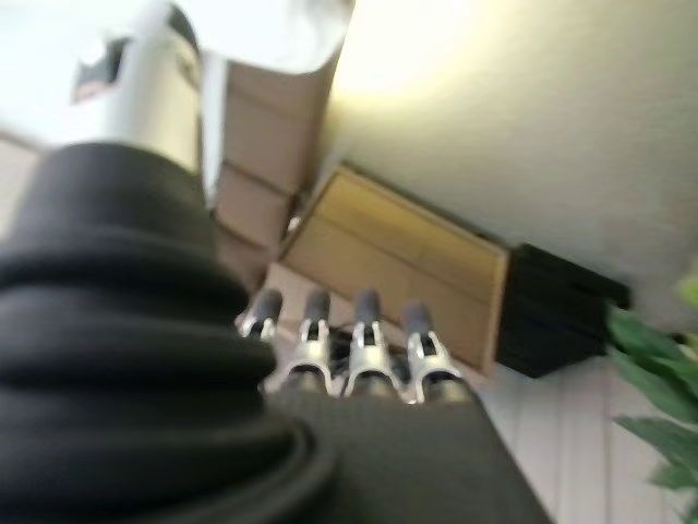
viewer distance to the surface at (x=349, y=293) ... 26.0 inches
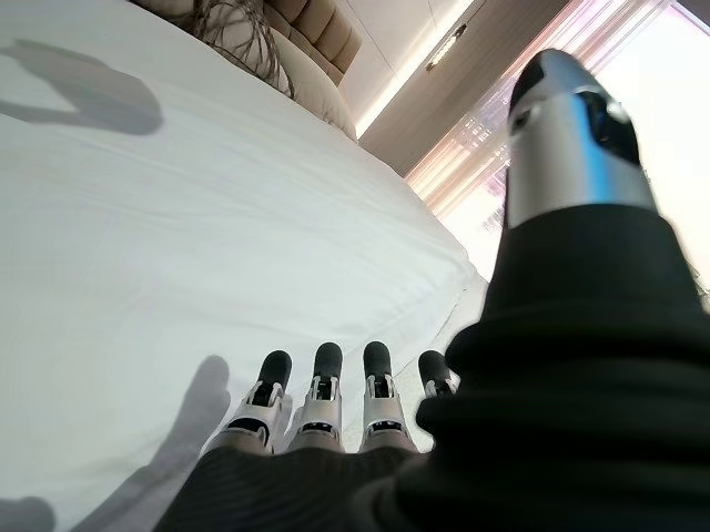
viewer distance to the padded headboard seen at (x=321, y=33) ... 64.4 inches
